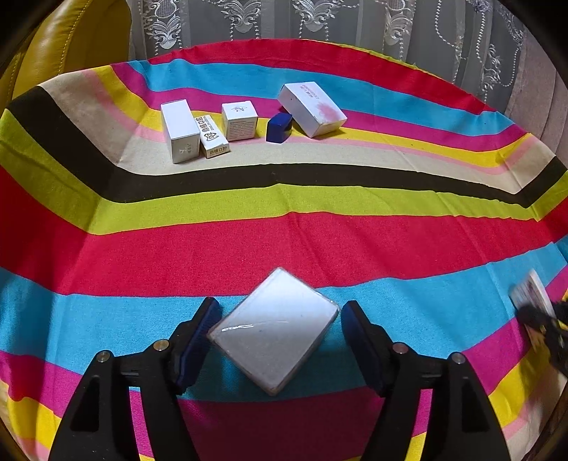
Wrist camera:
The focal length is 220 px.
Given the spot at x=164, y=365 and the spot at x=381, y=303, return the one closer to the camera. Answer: The closer one is the spot at x=164, y=365.
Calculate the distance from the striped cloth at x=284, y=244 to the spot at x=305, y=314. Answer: Around 76 mm, point to point.
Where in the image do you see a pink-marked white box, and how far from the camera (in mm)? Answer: x=312, y=107, 255 mm
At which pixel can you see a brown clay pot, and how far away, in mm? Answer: I can't find the brown clay pot in this picture.
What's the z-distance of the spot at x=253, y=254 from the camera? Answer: I'd estimate 147 mm.
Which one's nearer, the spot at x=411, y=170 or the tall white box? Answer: It looks like the tall white box is nearer.
